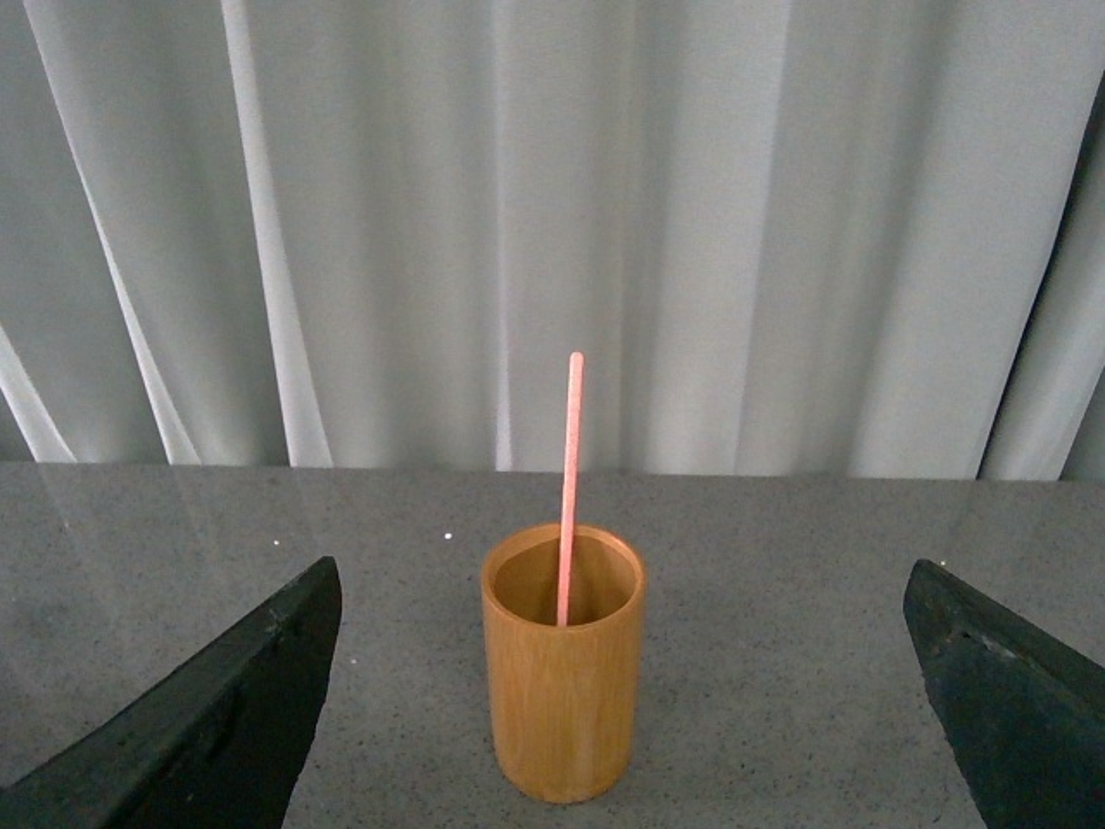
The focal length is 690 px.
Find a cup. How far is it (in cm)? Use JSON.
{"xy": [561, 683], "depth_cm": 31.9}
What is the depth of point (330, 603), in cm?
9.7
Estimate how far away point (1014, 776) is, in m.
0.079
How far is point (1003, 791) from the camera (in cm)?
8.1
